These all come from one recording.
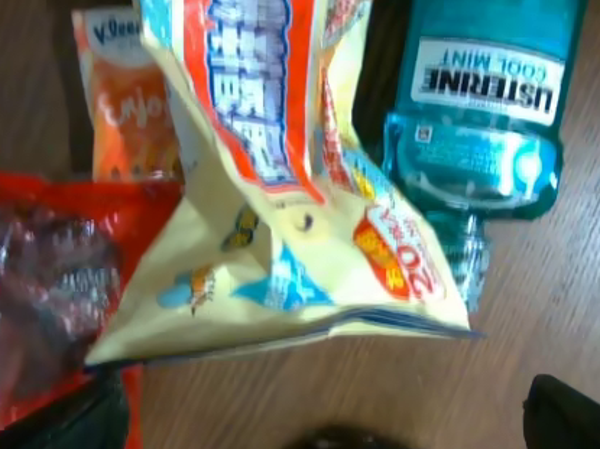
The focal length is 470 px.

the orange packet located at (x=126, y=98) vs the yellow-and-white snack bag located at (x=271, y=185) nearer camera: yellow-and-white snack bag
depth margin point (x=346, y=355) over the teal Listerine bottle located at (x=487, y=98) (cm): 4.7
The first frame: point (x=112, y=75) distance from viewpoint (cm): 18.4
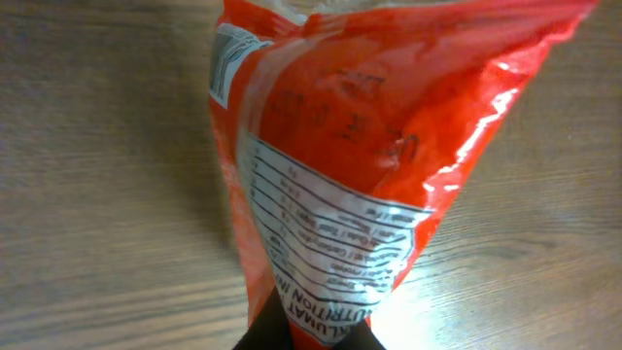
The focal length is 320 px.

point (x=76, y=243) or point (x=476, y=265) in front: point (x=76, y=243)
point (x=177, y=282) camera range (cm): 17.4
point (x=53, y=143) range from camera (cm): 14.4
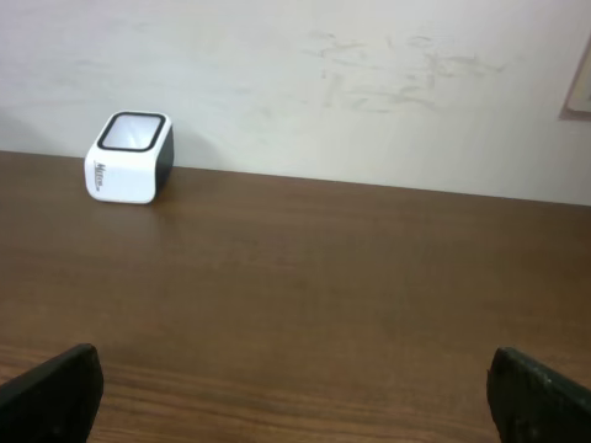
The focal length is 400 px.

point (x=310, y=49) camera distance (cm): 54.2
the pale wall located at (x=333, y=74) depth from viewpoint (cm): 55.5
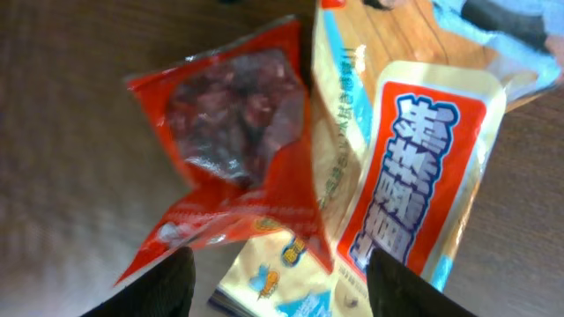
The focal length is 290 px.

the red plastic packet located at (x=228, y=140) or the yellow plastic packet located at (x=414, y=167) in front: yellow plastic packet
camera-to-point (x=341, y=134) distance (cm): 13.9
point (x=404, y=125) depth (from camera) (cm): 10.7
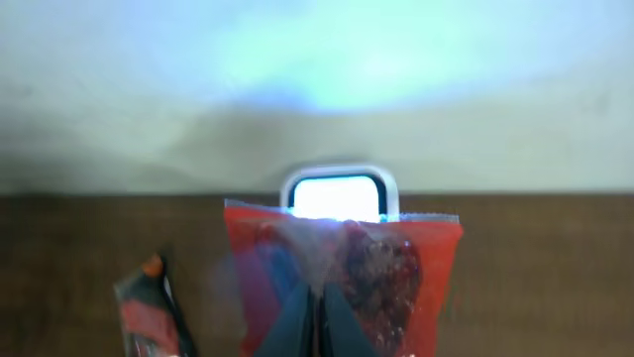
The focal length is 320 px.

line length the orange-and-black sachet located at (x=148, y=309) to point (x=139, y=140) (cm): 16.8
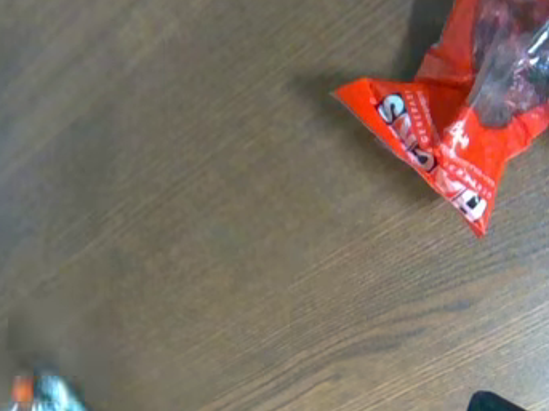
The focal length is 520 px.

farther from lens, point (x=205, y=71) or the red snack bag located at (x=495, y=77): point (x=205, y=71)
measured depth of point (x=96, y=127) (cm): 40.3
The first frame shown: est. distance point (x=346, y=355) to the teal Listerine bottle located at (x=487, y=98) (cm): 12.8
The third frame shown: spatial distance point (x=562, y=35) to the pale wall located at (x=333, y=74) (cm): 29.5
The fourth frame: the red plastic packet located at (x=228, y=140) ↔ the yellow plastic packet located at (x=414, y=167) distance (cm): 9.2
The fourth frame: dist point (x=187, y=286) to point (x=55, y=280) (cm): 22.9
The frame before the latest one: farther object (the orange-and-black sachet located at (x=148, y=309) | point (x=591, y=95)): orange-and-black sachet located at (x=148, y=309)
